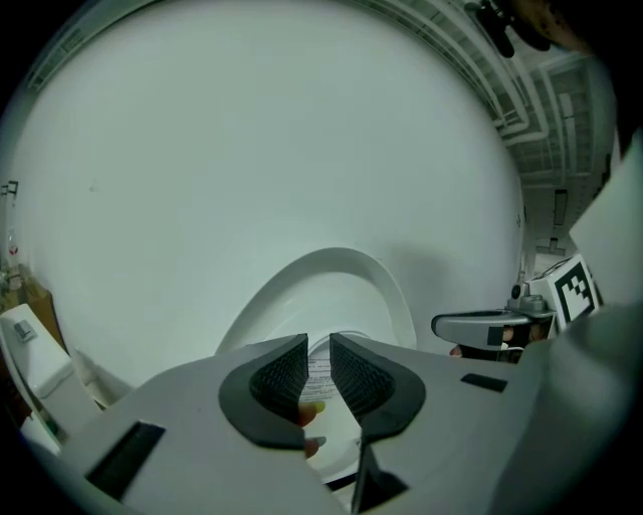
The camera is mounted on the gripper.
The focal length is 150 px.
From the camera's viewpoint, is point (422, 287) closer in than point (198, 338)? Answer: No
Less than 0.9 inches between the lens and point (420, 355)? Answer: No
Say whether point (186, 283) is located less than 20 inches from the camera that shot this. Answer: Yes
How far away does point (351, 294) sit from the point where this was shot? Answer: 10.8 inches
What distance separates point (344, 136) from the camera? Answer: 11.7 inches
